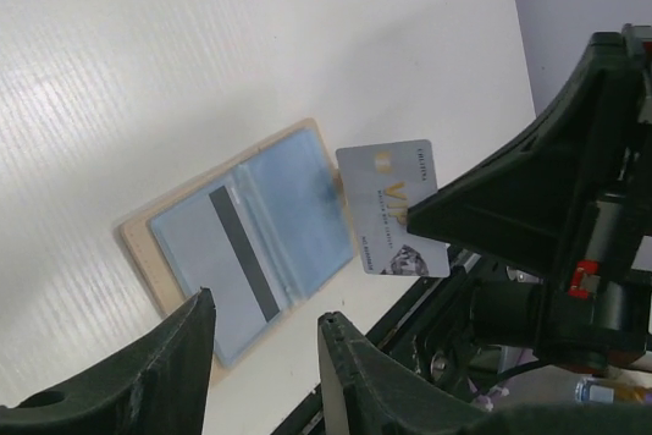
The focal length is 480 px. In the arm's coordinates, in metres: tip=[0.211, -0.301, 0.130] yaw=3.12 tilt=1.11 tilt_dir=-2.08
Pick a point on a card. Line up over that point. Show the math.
Card: pixel (386, 177)
Going straight down, the gripper lands at: (114, 308)
Offset right in the image ~ 0.120 m
Offset up in the image ~ 0.070 m
Image right, in the arm's axes = (cos(yaw), sin(yaw)) = (cos(3.12), sin(3.12)) = (-1.000, 0.022)
Image up, in the arm's axes = (-sin(yaw), cos(yaw)) = (-0.022, -1.000)
Move = offset right * image right + offset up * image up = 0.120 * (-1.000, 0.022) + 0.070 * (-0.022, -1.000) = (-0.122, -0.067) m
Goal = tip + move = (0.211, -0.301) + (-0.122, -0.067) = (0.089, -0.368) m
Length of the move = sqrt((-0.122)**2 + (-0.067)**2) = 0.139 m
Lined up to begin with (within 0.02 m)? 0.139 >= 0.02, so no
